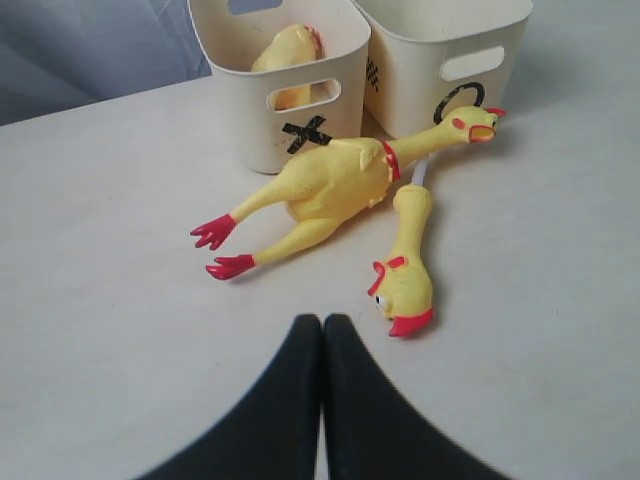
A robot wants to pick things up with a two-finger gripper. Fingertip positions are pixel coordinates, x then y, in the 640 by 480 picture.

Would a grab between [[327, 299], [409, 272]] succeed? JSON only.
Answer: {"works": false, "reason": "finger_hits_object"}

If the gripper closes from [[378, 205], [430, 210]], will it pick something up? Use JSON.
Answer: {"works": false, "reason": "off_balance"}

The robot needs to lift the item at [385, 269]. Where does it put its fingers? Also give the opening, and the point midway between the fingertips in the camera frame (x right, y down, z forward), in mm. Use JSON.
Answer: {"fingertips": [[357, 270], [448, 286]], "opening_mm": 88, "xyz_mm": [80, 59, 475]}

